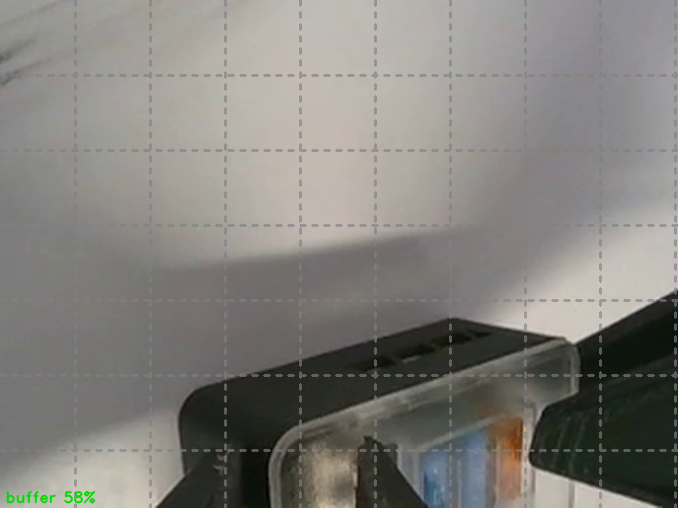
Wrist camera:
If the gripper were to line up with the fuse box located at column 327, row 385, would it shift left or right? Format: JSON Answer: {"answer": "right"}
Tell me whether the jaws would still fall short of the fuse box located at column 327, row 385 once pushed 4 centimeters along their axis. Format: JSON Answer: {"answer": false}
